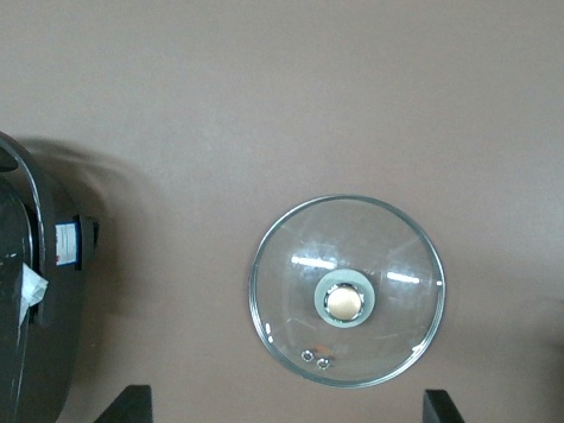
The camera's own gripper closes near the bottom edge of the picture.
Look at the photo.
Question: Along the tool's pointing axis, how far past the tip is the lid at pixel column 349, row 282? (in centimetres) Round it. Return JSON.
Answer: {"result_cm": 36}

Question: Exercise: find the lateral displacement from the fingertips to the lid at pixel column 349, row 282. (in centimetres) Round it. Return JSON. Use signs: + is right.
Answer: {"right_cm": 5}

